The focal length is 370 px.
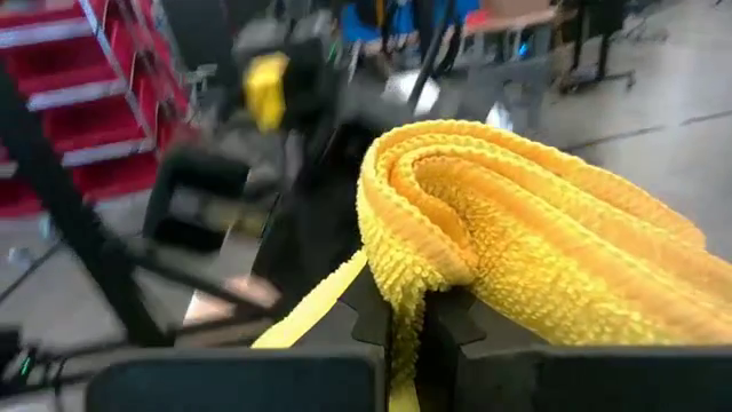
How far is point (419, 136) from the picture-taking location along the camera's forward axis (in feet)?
0.329

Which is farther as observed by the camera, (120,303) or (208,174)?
(120,303)

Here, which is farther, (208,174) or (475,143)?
(208,174)

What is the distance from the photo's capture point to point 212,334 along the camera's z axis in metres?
0.579

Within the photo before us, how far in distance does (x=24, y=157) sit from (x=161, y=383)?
1.860ft

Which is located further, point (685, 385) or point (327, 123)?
point (327, 123)

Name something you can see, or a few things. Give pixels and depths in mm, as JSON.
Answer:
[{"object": "microfiber cloth", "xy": [516, 229], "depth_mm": 81}]

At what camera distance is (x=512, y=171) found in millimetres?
92

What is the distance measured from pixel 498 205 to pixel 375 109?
12.1 centimetres

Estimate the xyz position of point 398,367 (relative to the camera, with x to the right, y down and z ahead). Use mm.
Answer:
(7, 33, 77)

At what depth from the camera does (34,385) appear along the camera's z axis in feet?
1.803

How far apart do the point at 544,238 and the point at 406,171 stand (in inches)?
1.33

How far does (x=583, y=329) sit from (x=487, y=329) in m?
0.021

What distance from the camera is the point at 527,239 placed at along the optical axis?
7.9 centimetres

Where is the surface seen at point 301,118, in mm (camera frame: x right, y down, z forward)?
(-31, -44, 183)

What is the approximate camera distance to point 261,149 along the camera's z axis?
0.179m

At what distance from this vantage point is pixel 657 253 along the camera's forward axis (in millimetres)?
82

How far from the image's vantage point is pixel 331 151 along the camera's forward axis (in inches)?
7.40
